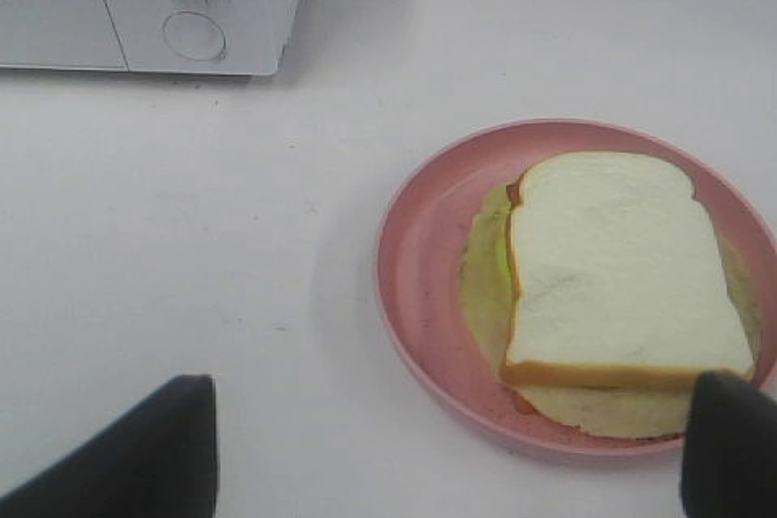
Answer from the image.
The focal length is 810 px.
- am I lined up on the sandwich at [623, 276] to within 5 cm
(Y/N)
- N
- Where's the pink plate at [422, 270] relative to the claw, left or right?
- Left
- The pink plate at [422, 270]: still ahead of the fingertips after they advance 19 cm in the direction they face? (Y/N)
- Y
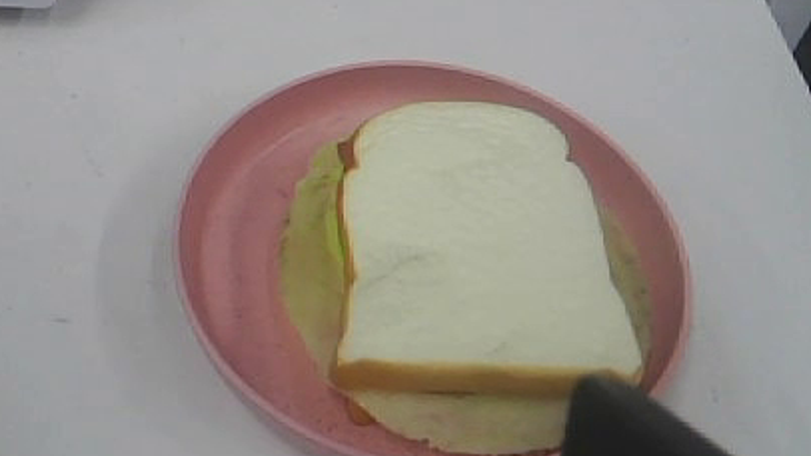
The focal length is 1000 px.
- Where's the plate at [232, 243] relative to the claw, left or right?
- Left
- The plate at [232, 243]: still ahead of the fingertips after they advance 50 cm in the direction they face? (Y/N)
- N
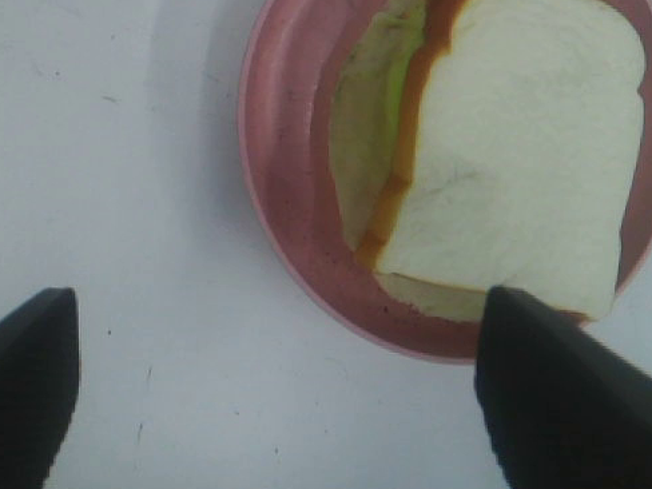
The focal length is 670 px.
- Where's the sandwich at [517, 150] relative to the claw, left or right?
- Right
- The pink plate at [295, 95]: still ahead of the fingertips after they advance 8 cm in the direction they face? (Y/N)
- Y
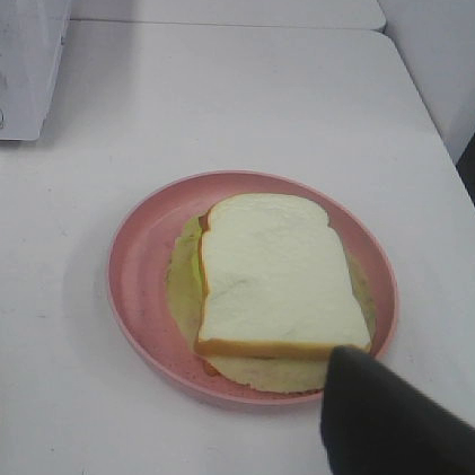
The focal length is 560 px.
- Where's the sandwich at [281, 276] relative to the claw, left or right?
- Right
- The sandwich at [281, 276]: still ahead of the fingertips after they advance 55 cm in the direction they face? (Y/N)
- N
